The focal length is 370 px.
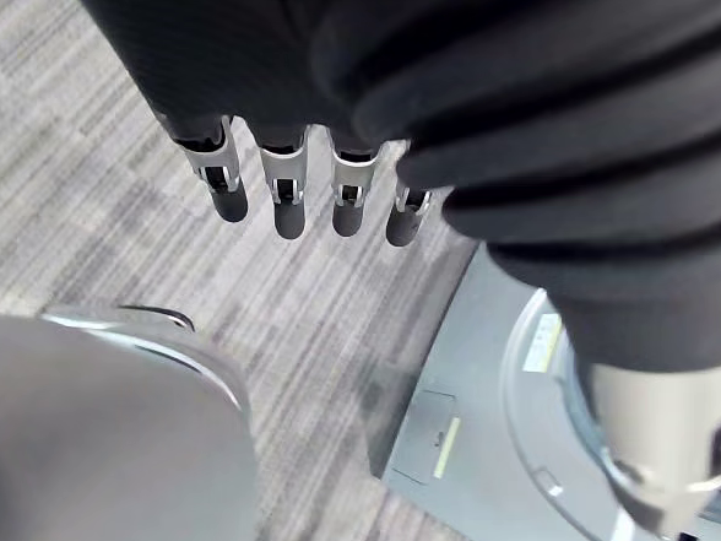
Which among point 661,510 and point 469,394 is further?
point 469,394

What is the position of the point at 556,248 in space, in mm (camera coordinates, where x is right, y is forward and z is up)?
(35, 66, 4)

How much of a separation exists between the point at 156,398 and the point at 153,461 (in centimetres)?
2.5

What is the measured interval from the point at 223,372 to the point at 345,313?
0.457 metres

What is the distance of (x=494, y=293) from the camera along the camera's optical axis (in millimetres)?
663

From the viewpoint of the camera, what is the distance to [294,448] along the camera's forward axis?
23.26 inches

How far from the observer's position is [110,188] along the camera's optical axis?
53.5 cm

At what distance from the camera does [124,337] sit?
6.85 inches

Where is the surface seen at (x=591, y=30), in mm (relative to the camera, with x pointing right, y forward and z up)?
(24, 39, 25)

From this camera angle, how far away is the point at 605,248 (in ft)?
0.201

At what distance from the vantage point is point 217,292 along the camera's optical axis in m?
0.577

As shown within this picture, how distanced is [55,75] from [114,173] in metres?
0.153

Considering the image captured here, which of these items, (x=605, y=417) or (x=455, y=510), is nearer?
(x=605, y=417)

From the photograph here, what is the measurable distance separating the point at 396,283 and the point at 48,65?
0.629 m

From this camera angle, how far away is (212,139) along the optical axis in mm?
115

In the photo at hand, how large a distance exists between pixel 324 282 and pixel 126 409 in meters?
0.532

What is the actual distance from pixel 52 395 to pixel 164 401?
3.8 centimetres

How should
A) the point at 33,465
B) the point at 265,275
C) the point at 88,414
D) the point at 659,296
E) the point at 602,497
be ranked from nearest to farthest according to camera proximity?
the point at 659,296 < the point at 33,465 < the point at 88,414 < the point at 602,497 < the point at 265,275

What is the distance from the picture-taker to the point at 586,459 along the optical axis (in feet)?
1.281

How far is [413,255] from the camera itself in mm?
753

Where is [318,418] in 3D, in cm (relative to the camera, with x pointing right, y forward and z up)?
(-7.2, 61.5, -25.2)

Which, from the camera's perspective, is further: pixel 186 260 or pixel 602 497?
pixel 186 260

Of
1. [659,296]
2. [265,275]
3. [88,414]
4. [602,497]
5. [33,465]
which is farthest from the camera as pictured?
[265,275]
